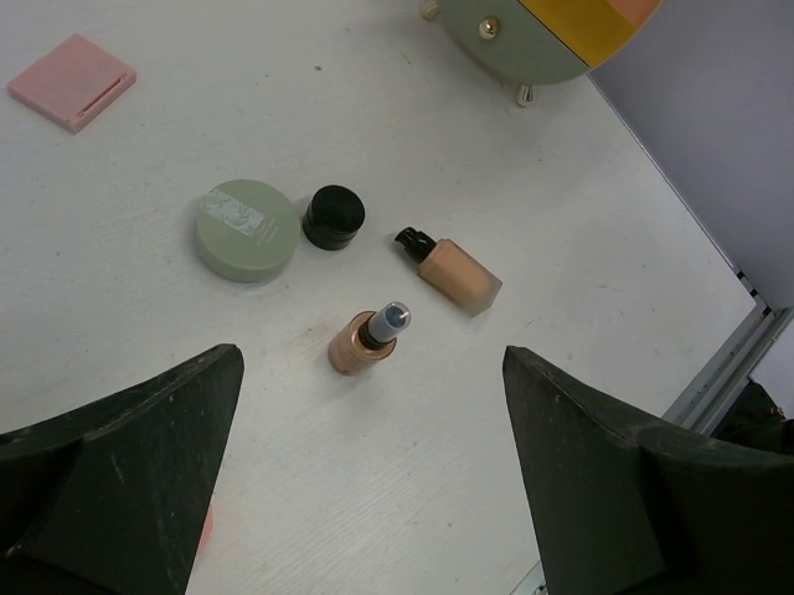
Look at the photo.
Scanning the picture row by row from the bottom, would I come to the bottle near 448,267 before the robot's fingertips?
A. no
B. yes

A. no

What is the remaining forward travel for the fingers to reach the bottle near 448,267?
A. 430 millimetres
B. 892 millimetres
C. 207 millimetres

C. 207 millimetres

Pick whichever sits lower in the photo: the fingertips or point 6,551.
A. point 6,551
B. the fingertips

A. point 6,551

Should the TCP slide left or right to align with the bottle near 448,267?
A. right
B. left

A. right

